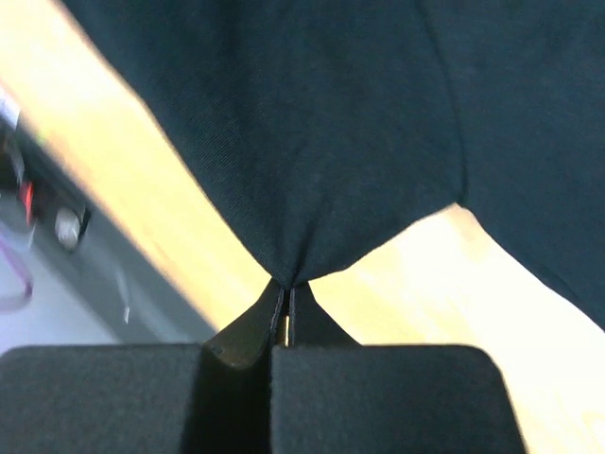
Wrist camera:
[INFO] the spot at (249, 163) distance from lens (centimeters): 15.6
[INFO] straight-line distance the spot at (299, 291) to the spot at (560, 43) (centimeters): 16.0
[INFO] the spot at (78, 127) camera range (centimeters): 30.1
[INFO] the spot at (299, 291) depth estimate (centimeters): 11.9
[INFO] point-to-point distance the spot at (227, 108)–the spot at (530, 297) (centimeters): 19.1
